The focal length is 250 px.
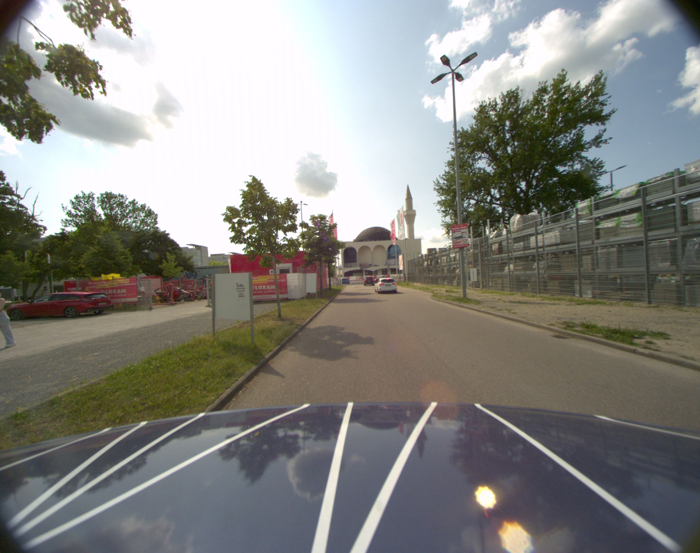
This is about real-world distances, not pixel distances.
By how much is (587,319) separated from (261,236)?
10.5 meters

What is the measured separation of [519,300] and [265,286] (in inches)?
598

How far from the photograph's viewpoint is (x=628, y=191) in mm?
9454

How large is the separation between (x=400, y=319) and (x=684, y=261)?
883 centimetres

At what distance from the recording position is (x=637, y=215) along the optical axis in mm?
8621

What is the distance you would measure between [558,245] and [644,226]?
438cm

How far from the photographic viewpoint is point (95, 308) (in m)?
14.4

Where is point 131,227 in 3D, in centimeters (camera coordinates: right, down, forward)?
(-3739, -841, 4260)

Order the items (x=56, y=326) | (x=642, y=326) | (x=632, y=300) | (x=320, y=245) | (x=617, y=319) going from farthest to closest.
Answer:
(x=320, y=245) > (x=56, y=326) > (x=632, y=300) > (x=617, y=319) > (x=642, y=326)

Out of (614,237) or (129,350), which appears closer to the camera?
(129,350)

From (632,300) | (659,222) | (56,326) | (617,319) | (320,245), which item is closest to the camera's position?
(617,319)

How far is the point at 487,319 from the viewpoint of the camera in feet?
28.3

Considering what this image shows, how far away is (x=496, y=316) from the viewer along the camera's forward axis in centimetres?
874

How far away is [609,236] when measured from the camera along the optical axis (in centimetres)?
1030

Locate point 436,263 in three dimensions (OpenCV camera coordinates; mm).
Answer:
(11232, -1737, 32011)

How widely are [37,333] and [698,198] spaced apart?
2346 centimetres

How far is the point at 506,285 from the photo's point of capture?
55.8 feet

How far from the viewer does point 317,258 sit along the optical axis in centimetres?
1860

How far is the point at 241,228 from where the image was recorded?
27.0 feet

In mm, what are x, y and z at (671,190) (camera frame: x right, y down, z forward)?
(10736, -2870, 8231)

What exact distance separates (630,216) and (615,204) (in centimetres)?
136

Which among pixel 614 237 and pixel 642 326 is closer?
pixel 642 326

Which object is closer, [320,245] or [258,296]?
[258,296]
